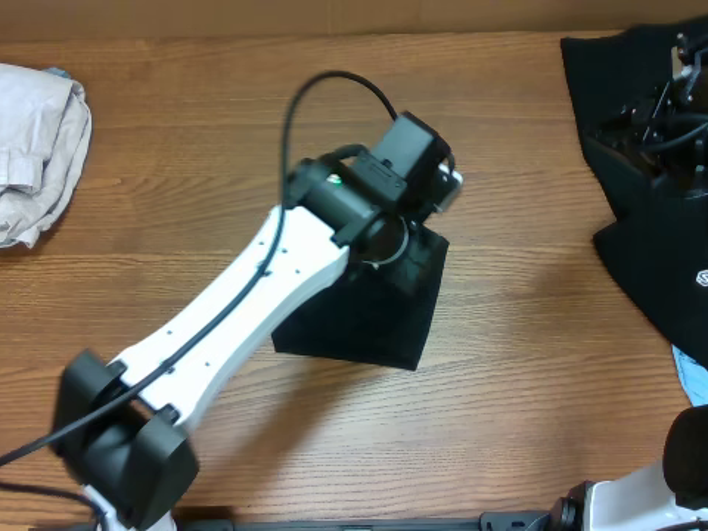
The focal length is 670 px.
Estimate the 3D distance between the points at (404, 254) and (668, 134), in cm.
26.3
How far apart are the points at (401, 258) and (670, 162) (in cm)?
26.3
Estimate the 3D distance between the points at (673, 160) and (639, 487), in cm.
29.7
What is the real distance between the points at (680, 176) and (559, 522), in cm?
37.6
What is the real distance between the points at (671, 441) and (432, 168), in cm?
28.4
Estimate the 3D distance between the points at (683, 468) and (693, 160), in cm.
27.8
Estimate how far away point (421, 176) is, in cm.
57.2
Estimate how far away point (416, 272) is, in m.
0.654
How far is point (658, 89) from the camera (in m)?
0.608
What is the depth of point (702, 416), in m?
0.474
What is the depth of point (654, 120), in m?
0.602
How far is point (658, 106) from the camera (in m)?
0.603
